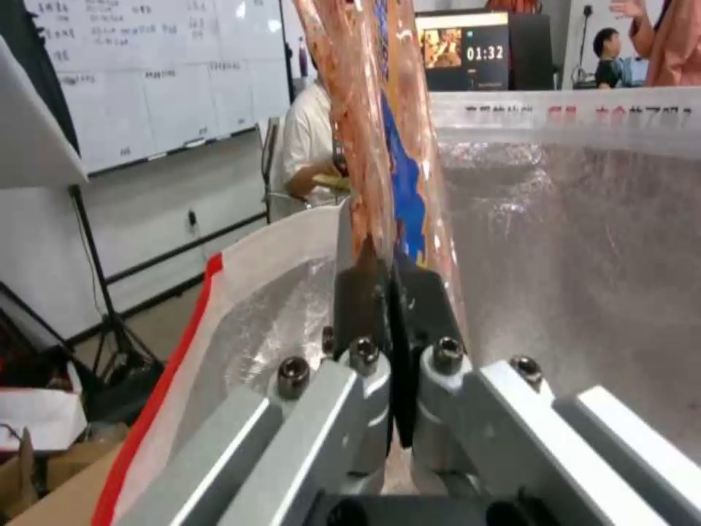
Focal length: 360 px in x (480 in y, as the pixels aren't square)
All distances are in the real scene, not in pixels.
So how far is the spot at pixel (98, 416) from the spot at pixel (177, 39)?

1.90m

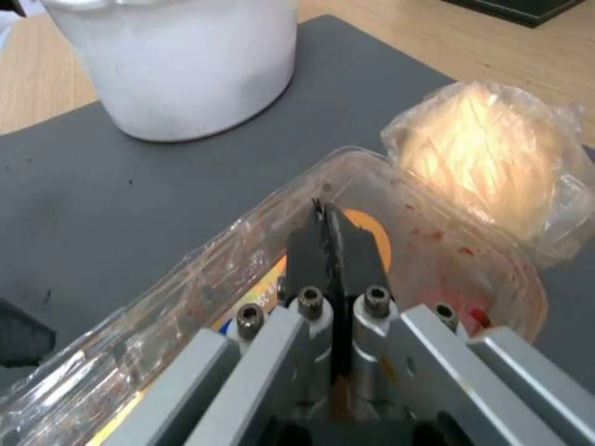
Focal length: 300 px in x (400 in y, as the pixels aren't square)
So how far is the spot at pixel (370, 157) from the spot at pixel (216, 61)?

0.12m

